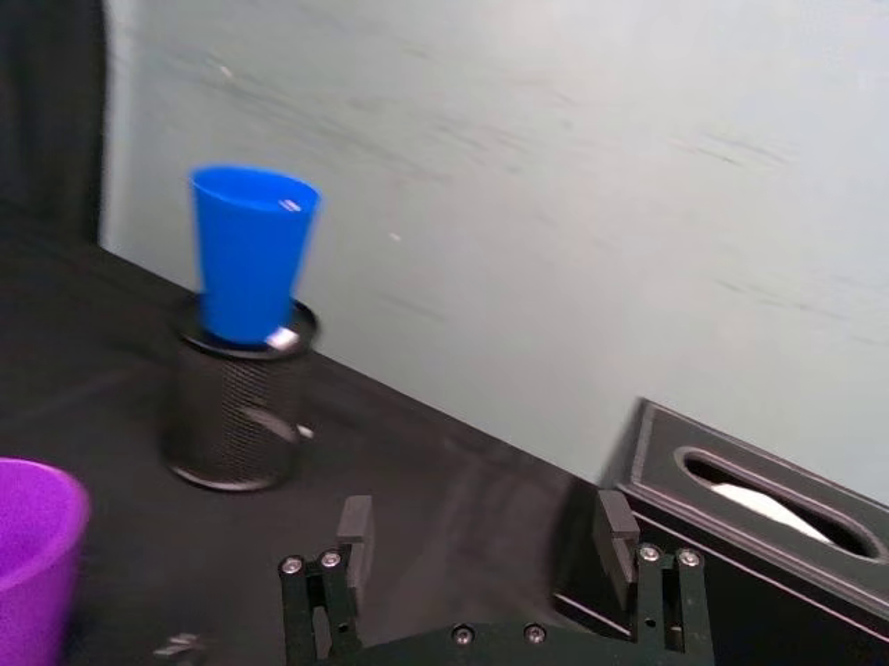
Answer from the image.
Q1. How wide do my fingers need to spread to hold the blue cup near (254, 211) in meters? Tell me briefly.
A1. Somewhere near 0.049 m.

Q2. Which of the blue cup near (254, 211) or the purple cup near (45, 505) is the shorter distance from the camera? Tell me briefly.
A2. The purple cup sits closer.

